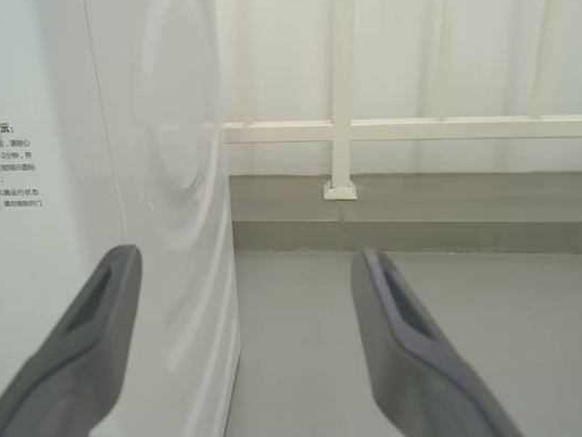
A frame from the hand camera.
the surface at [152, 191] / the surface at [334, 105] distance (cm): 84.5
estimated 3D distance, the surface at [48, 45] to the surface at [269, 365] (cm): 69.3
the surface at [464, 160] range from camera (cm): 133.5
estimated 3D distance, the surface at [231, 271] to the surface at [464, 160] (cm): 77.4
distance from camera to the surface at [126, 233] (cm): 34.5
